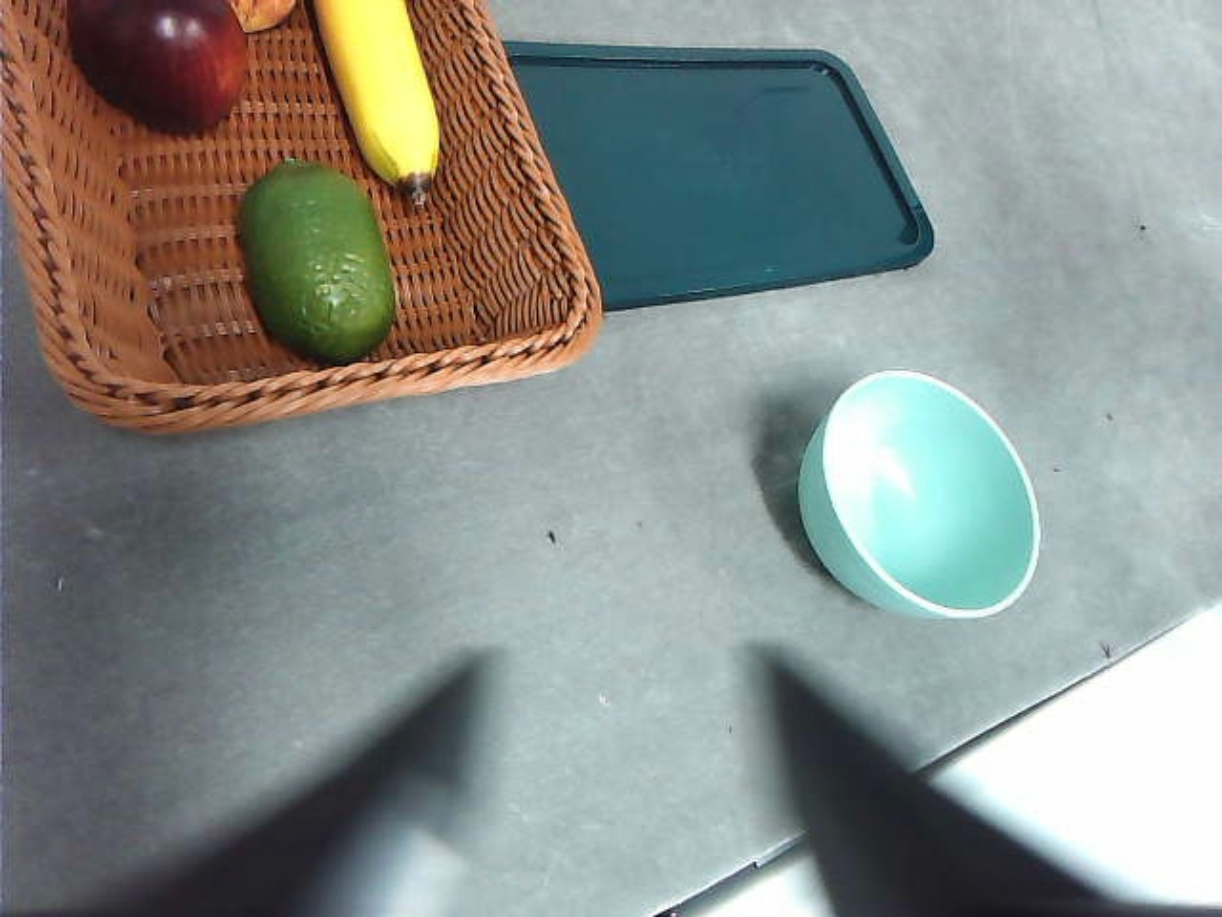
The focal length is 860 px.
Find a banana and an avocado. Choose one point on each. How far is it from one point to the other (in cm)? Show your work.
Banana: pixel (379, 81), depth ~ 37.5 cm
Avocado: pixel (319, 260), depth ~ 31.6 cm
Offset across the image ~ 9.1 cm
Depth offset = 37.5 - 31.6 = 5.9 cm
Straight-line distance = sqrt(offset across the image**2 + depth offset**2) = sqrt(9.1**2 + 5.9**2) = 10.8 cm
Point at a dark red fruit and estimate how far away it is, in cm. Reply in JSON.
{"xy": [163, 54], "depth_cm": 32.7}
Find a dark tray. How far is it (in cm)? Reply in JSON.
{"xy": [716, 170], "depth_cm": 50.3}
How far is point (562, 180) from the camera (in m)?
0.455
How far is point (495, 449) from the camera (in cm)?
38.3
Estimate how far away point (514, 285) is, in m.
0.379
